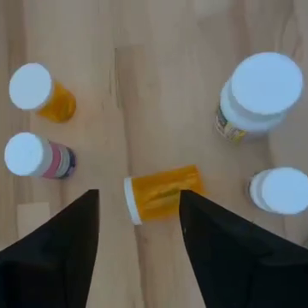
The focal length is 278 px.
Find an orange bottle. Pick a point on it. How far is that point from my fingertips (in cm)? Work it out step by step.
Where the fingertips would meet: pixel (144, 205), depth ≈ 11.0 cm
Orange bottle: pixel (162, 192), depth ≈ 25.1 cm
Ahead = object depth - fingertip depth = 25.1 - 11.0 = 14.1 cm
Right of the fingertips ≈ 2.9 cm
Down from the fingertips ≈ 1.4 cm
Total distance = √(ahead² + right² + down²) = √(14.1² + 2.9² + 1.4²) = 14.5 cm
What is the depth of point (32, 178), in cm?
32.1
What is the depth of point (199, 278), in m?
0.09
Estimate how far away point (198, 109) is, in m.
0.29
